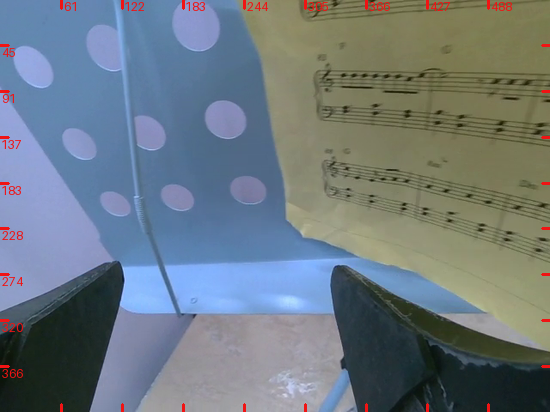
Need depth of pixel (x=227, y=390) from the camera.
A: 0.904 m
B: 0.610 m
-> B
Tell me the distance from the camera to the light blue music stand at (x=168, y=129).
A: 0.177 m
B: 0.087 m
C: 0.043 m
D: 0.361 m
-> A
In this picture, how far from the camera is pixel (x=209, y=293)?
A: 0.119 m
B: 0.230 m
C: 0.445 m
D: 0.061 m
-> B
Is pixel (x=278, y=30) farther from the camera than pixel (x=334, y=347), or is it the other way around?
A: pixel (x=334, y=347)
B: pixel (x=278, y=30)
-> A
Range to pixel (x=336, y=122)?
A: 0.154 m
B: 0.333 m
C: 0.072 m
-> A
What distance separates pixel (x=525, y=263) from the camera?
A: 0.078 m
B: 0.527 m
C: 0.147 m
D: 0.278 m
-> C
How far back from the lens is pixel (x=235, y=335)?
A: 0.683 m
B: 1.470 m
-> A
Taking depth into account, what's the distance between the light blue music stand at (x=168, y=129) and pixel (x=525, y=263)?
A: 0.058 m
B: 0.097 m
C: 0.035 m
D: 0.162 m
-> D
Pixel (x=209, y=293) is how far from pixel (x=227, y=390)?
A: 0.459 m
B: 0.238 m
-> A
